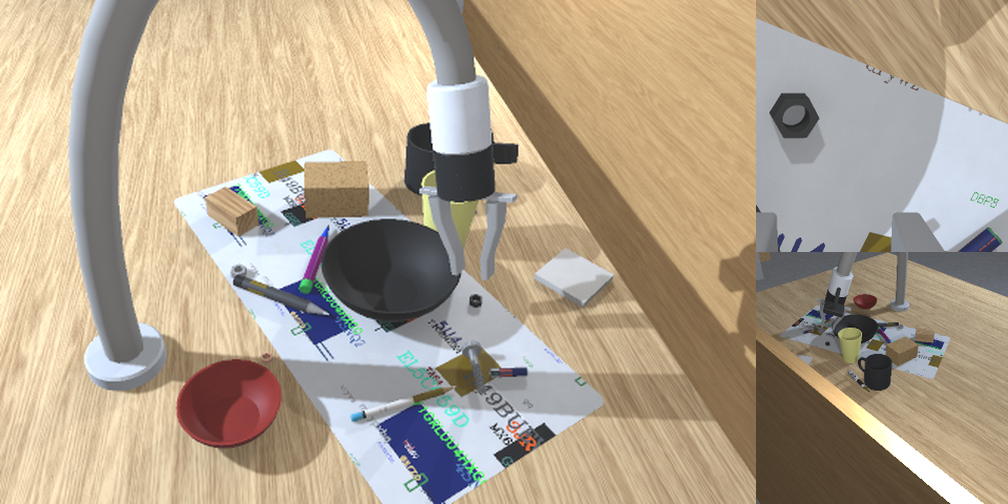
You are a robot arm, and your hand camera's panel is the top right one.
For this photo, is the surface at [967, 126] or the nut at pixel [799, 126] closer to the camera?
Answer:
The nut at pixel [799, 126] is nearer.
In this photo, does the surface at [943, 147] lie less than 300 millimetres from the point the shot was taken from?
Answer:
yes
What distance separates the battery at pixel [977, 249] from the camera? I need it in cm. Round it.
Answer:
It's roughly 24 centimetres from the lens.
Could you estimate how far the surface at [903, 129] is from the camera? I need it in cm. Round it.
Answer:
I'd say 21 centimetres.
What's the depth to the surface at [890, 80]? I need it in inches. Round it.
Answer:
It's 8 inches away.
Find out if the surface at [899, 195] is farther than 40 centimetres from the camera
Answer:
no
